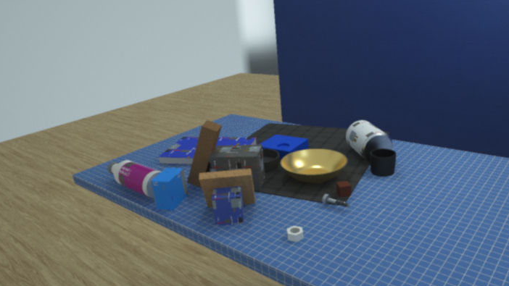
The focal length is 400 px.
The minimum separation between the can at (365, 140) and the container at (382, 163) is 1.3cm.
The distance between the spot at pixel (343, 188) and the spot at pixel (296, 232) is 15.5cm.
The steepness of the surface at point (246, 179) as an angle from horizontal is 62°.
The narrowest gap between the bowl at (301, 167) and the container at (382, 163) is 5.1cm.
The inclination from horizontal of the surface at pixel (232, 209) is 90°.
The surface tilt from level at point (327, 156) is 55°.
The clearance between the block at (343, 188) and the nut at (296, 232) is 14.3cm.
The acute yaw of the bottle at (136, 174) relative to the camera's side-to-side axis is 42°.
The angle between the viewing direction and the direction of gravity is 70°.
